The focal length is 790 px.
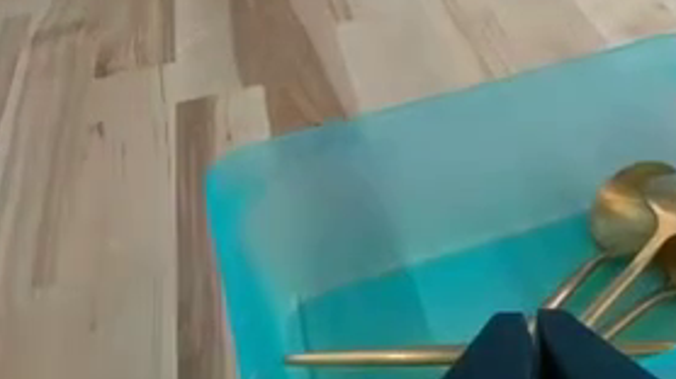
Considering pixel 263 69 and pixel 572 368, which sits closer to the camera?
pixel 572 368

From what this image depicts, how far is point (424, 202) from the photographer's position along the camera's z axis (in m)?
0.291

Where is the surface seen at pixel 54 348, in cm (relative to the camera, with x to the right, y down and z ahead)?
(-10.1, 5.8, 30.4)

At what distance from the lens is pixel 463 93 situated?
0.270 m

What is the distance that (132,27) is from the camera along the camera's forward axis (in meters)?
0.490

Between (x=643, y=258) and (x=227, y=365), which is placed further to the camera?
(x=227, y=365)

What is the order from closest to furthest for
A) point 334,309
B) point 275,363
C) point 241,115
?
point 275,363
point 334,309
point 241,115

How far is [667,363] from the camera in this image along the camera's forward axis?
0.178m

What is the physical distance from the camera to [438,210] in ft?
0.967

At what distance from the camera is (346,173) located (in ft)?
0.903

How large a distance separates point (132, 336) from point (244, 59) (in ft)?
0.627

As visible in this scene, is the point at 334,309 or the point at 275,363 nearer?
the point at 275,363

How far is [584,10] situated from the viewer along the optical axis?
1.414 feet

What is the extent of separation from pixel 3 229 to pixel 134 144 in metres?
0.069

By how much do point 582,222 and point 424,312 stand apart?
2.96 inches

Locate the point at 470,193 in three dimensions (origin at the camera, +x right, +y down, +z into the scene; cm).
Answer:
(5.0, 0.1, 29.4)

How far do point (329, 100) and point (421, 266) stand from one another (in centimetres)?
12.8

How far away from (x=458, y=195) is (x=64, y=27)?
30.9 cm

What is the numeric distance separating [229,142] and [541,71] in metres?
0.167

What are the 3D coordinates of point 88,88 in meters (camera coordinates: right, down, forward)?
(-0.129, -0.053, 0.443)

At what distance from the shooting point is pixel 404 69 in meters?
0.412

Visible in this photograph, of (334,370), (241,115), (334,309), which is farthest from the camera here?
(241,115)

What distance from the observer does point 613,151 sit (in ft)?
0.973
